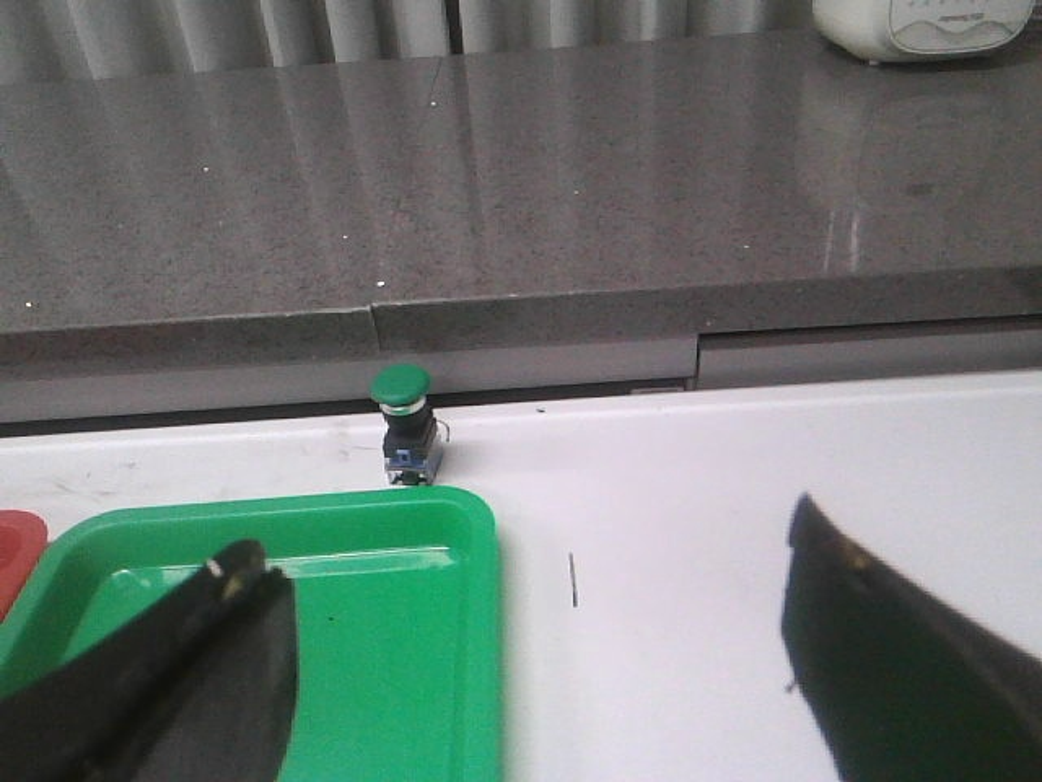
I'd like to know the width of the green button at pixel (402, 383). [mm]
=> 35 mm
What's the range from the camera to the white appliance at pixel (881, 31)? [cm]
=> 82.7 cm
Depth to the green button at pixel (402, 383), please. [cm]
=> 49.7 cm
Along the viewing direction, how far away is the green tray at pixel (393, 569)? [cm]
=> 46.7 cm
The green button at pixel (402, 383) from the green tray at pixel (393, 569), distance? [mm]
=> 111 mm
